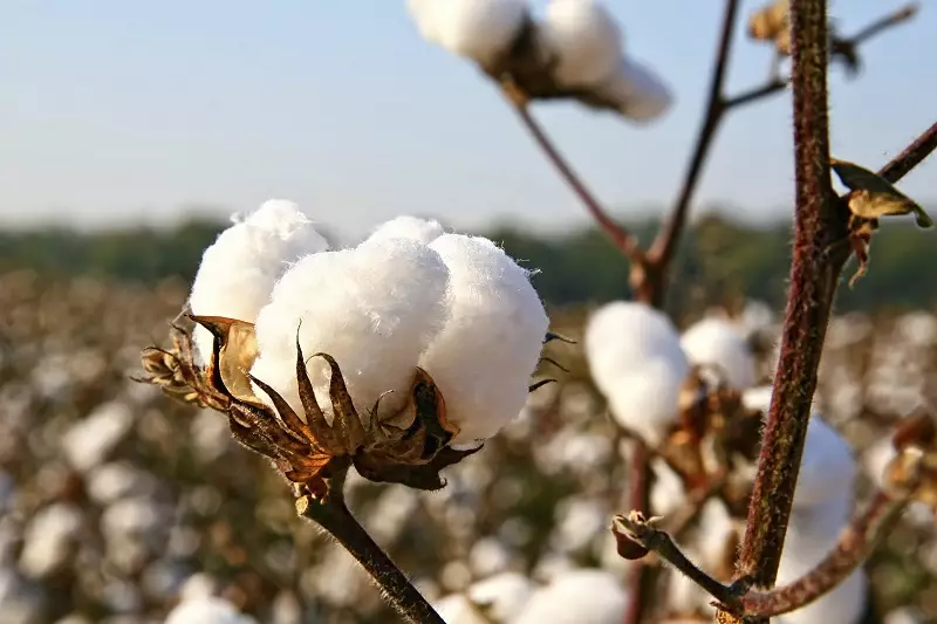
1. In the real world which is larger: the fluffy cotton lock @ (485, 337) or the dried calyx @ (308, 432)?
The dried calyx
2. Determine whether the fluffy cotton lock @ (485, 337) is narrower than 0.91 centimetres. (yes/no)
No
